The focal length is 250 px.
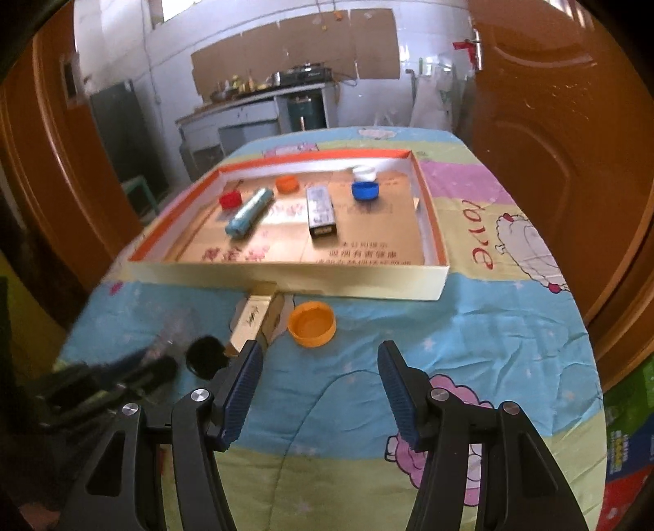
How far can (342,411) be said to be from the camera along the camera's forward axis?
12.5cm

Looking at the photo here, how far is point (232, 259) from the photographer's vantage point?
0.753ft

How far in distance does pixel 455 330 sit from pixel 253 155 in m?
0.512

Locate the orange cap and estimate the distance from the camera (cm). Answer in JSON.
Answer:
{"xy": [312, 324], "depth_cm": 16.3}

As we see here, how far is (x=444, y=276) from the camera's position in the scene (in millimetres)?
147

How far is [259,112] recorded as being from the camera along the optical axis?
1.394 meters

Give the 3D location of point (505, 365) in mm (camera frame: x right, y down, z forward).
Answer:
(116, 54, 122)

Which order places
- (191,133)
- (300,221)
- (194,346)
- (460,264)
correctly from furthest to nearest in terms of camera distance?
(191,133) > (300,221) > (460,264) > (194,346)

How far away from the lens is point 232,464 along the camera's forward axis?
108 millimetres

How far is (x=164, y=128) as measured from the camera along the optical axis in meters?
1.962

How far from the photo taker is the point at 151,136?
6.429ft

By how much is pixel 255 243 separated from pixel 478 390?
0.225 metres

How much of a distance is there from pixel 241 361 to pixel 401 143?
47.4cm

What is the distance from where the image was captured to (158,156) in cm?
215.5

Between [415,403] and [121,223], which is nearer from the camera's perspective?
[415,403]

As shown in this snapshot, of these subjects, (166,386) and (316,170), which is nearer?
(166,386)

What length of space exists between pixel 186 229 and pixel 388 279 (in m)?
0.264

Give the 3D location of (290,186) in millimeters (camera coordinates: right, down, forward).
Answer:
(-41, -120, 306)
